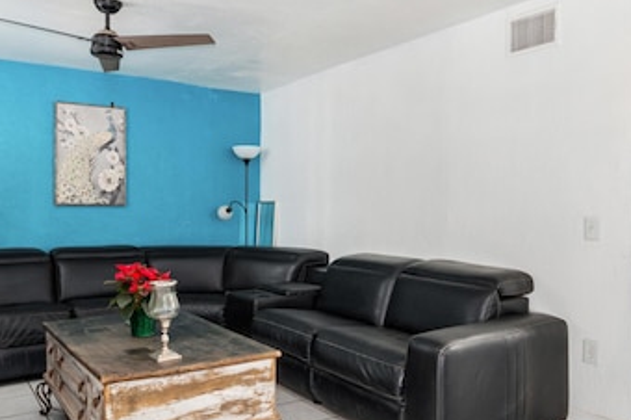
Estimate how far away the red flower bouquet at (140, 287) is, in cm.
275.0
